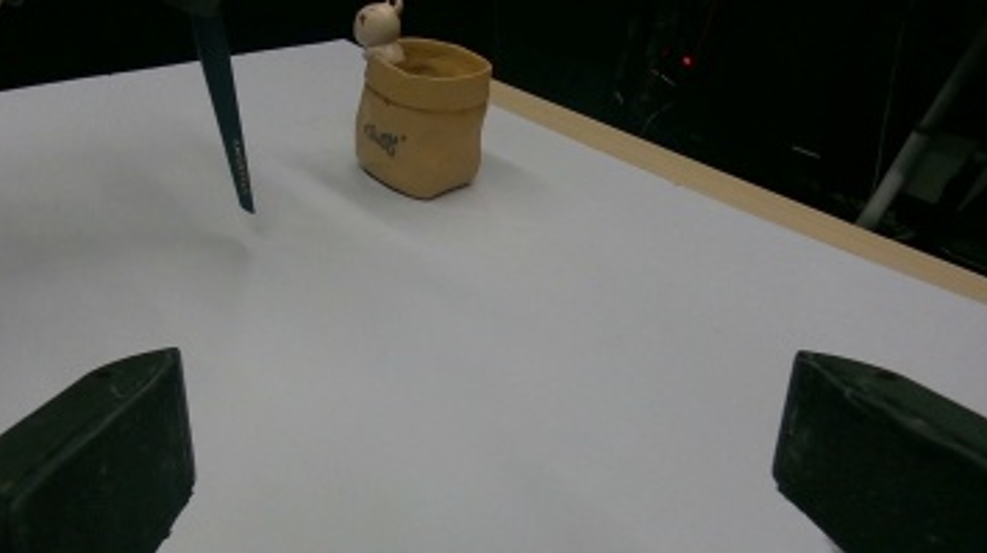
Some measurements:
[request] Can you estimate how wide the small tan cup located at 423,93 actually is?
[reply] Something like 74 millimeters.
